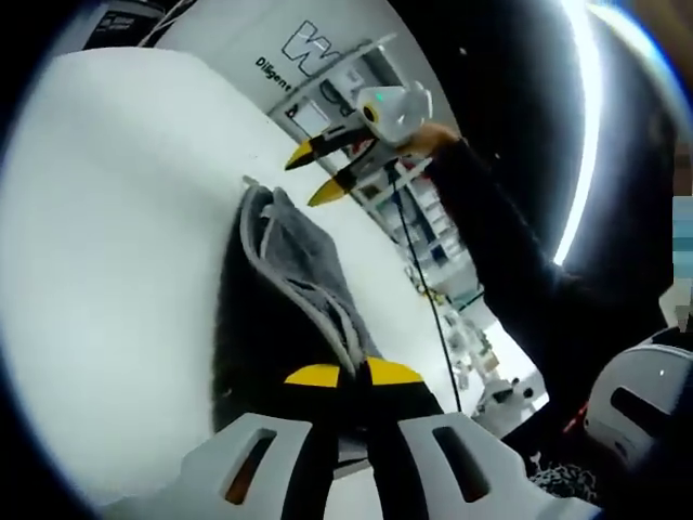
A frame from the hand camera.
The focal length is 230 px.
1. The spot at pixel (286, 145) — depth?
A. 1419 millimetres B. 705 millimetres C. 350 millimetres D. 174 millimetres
B. 705 millimetres
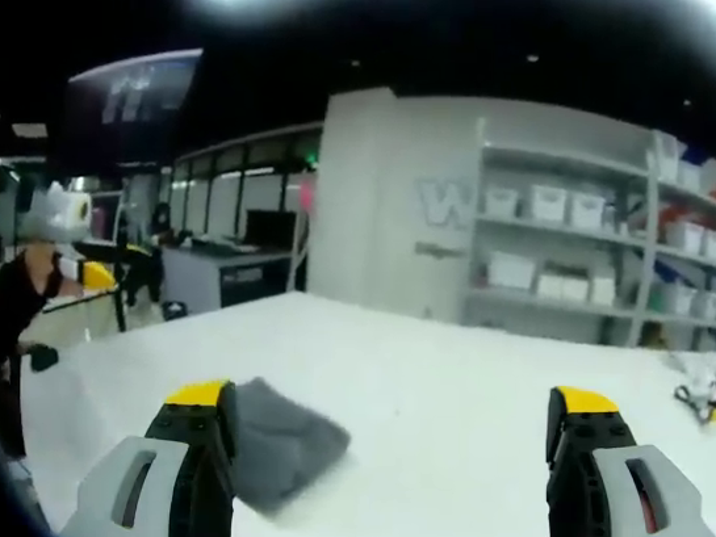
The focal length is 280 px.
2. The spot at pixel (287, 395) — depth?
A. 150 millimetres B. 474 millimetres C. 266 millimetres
B. 474 millimetres
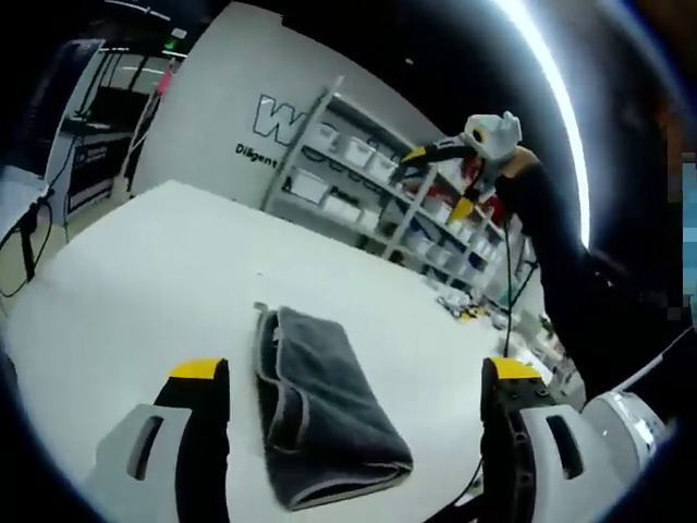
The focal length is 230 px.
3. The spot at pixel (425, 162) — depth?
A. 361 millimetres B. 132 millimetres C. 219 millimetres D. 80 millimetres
A. 361 millimetres
